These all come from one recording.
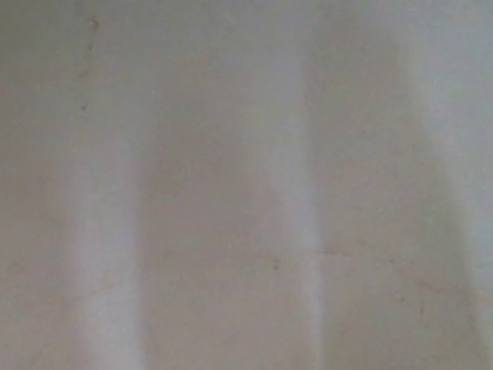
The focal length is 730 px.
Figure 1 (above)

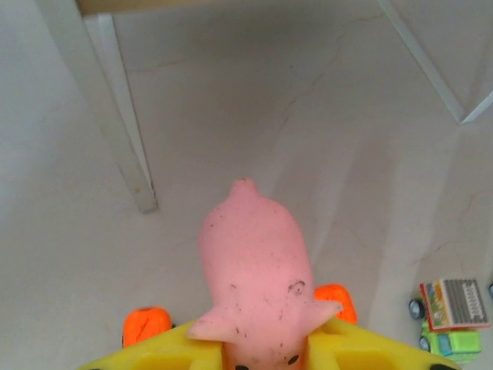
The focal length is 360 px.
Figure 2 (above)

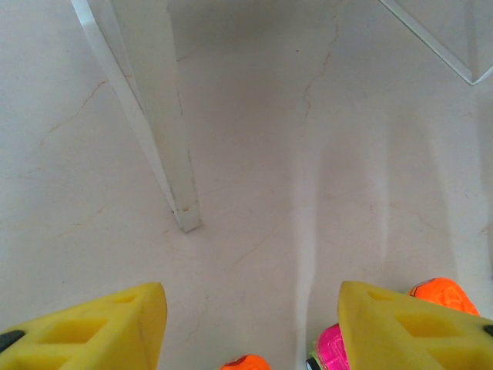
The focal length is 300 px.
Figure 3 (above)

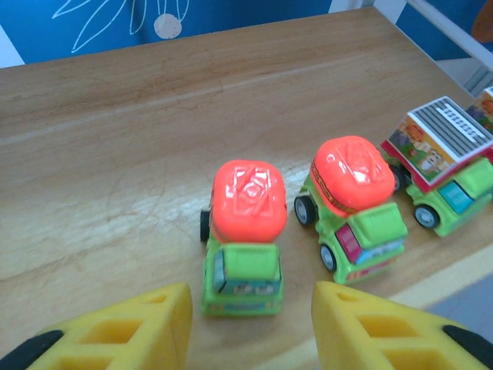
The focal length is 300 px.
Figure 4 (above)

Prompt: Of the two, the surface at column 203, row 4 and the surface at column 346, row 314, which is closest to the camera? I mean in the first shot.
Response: The surface at column 346, row 314

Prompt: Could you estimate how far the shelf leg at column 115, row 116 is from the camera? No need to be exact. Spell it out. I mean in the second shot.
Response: Seventeen centimetres

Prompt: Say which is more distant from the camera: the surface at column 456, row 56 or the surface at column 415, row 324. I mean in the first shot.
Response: The surface at column 456, row 56

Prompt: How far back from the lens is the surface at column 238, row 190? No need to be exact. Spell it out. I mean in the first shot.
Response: Twenty-one centimetres

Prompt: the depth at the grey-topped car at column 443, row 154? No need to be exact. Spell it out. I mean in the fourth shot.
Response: Twelve centimetres

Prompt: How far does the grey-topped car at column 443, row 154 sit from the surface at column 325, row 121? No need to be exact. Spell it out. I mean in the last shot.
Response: Seven centimetres

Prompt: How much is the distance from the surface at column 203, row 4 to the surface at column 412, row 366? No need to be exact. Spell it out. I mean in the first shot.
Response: Thirteen centimetres

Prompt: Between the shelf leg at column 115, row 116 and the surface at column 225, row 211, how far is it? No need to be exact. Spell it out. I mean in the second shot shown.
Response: Ten centimetres

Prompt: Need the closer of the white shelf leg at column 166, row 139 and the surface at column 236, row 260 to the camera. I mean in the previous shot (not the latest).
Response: The white shelf leg at column 166, row 139

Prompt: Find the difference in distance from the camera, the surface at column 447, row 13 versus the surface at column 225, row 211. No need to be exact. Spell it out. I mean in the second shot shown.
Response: Thirty centimetres

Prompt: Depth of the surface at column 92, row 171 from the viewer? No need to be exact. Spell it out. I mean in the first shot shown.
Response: Twenty centimetres

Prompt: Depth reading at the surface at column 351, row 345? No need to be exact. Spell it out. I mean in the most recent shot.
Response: Six centimetres

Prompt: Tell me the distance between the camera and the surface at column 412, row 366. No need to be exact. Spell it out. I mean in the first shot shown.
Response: Nineteen centimetres

